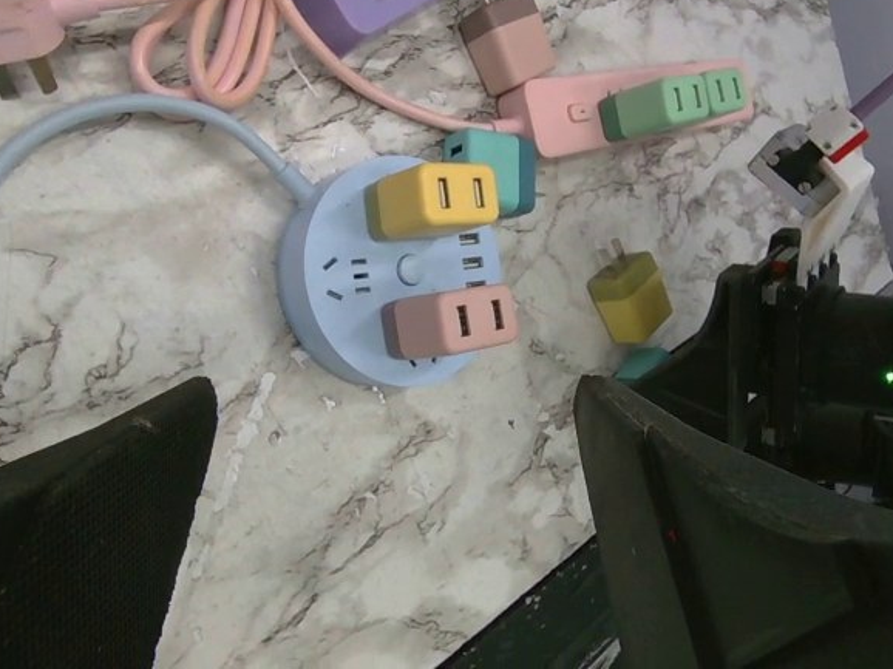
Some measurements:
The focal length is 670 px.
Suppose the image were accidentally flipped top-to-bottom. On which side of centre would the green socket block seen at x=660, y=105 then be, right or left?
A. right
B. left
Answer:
A.
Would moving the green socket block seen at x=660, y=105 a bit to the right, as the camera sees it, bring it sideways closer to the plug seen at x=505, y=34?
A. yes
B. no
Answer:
B.
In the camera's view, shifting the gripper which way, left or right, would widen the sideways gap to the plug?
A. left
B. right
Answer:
A.
